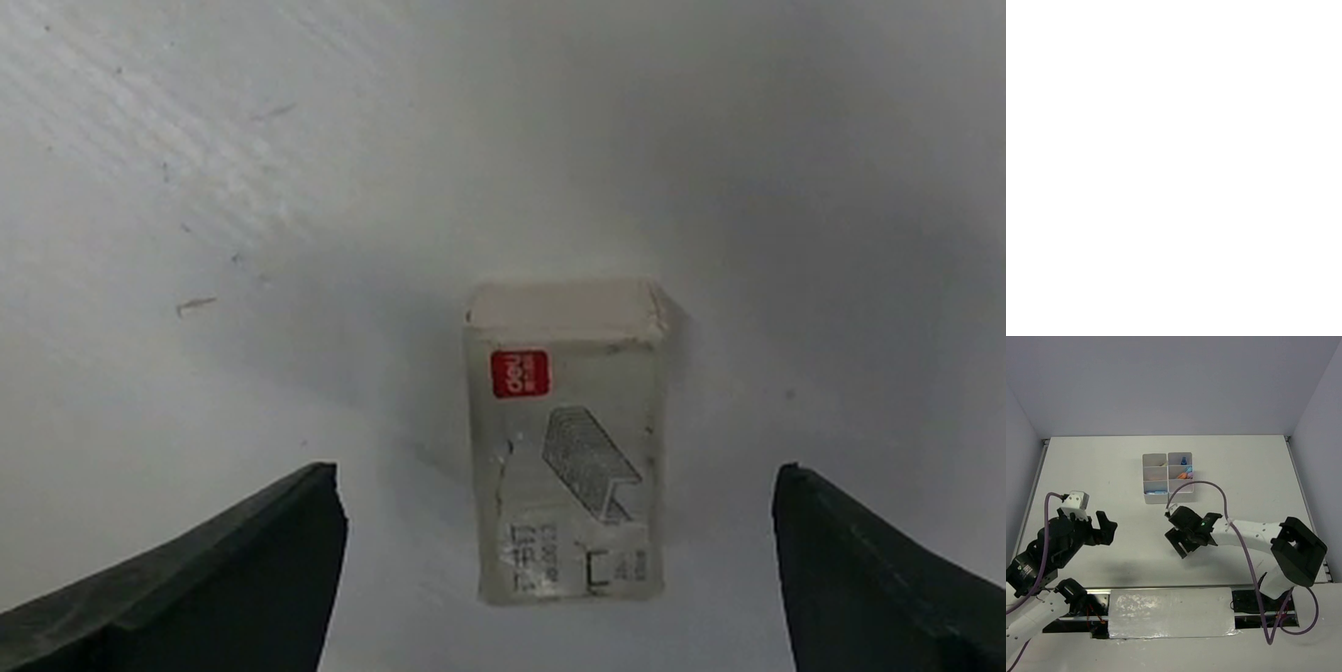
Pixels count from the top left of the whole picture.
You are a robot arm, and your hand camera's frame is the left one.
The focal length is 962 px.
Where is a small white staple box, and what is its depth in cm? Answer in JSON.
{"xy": [567, 435], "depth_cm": 14.9}
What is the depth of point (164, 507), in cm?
17.0
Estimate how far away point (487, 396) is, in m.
0.145
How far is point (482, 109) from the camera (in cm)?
14.1
